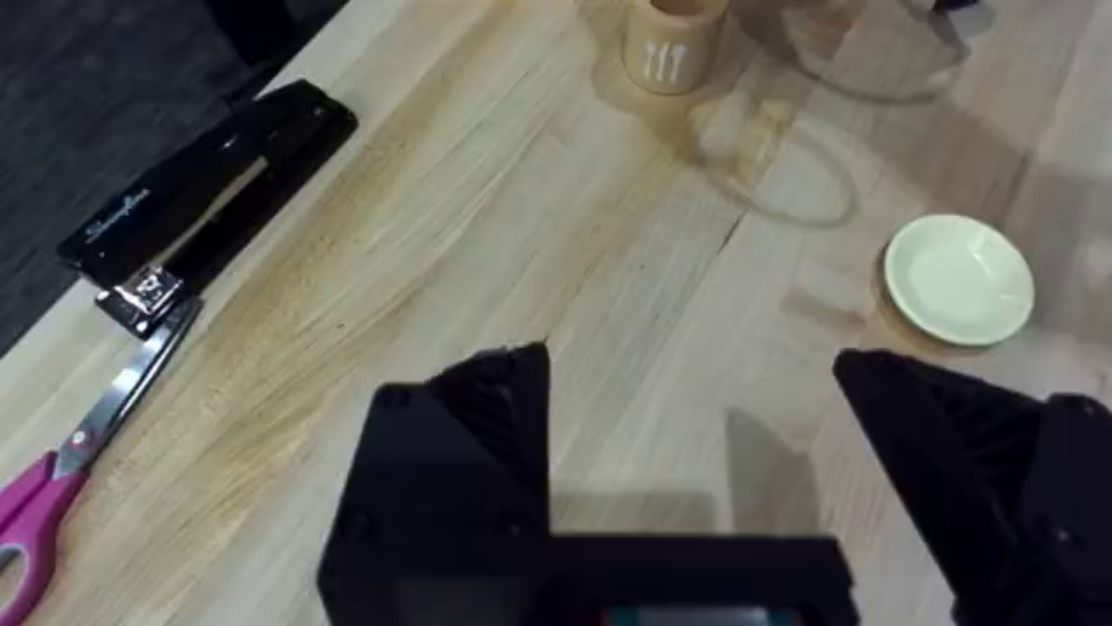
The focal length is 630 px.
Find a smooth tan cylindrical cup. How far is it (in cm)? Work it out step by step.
Pixel: (673, 26)
Endpoints: (626, 36), (714, 50)
Size in the image = √((714 − 626)² + (50 − 36)²) = 89 px
Physical size ≈ 5.5 cm
Distance = focal length × physical size / size in the image = 630 × 5.5 / 89 = 38.9 cm
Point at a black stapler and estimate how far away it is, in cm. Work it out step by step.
Pixel: (157, 244)
Endpoints: (176, 153), (249, 237)
Size in the image = √((249 − 176)² + (237 − 153)²) = 111 px
Physical size ≈ 6.0 cm
Distance = focal length × physical size / size in the image = 630 × 6.0 / 111 = 34.1 cm
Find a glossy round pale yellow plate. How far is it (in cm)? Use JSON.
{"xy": [959, 280], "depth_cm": 36.0}
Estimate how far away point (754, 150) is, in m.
0.40
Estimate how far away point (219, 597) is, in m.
0.31
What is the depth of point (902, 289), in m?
0.35
